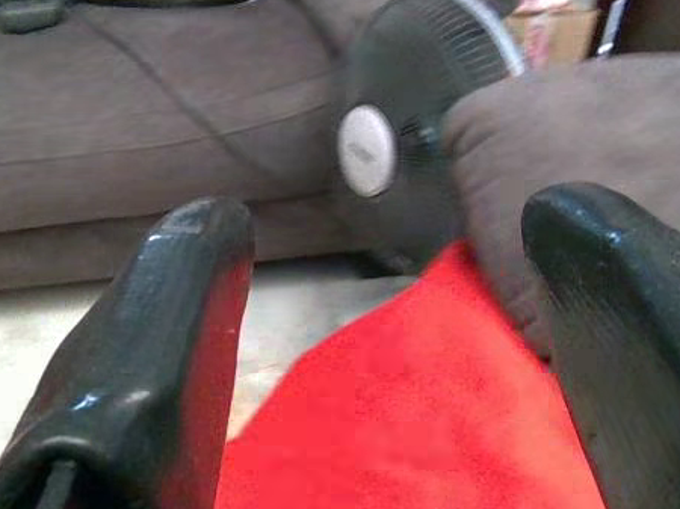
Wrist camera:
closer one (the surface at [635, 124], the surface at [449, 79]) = the surface at [635, 124]
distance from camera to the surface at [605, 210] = 83 millimeters
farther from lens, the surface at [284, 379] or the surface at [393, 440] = the surface at [284, 379]
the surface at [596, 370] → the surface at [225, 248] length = 50 millimeters
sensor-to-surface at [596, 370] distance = 80 millimeters
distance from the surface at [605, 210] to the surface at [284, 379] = 454 millimeters
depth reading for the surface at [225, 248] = 77 millimeters
